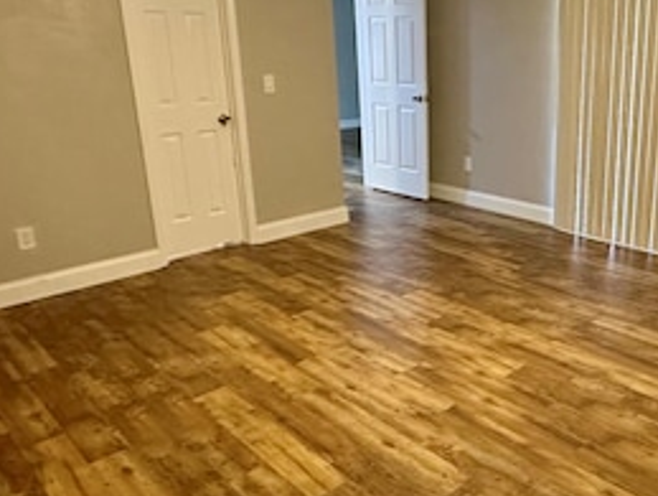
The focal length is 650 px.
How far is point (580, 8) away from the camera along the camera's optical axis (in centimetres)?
417

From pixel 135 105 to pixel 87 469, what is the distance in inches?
94.2

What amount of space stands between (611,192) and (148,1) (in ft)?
10.5

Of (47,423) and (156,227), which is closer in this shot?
(47,423)

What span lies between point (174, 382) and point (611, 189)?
10.1 ft

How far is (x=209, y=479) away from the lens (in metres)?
2.37

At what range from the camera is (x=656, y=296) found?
3.44 metres

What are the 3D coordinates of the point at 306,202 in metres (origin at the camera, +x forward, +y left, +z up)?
(5.10, 0.10, 0.35)

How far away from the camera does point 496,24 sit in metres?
4.91

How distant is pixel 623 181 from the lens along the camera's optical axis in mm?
4192

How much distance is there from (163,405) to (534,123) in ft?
11.1

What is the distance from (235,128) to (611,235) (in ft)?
8.95

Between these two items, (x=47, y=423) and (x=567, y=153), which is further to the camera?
(x=567, y=153)

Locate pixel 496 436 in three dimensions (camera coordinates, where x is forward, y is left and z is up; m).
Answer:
(2.39, -0.65, -0.71)

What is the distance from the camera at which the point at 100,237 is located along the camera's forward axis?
14.2 feet

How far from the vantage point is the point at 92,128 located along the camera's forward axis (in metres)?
4.15

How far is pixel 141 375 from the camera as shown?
314 cm

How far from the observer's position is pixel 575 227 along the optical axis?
15.1 feet

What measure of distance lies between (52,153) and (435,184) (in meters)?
3.10

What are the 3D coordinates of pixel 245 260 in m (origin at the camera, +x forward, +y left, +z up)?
(4.58, 0.49, -0.08)

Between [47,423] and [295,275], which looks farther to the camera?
[295,275]
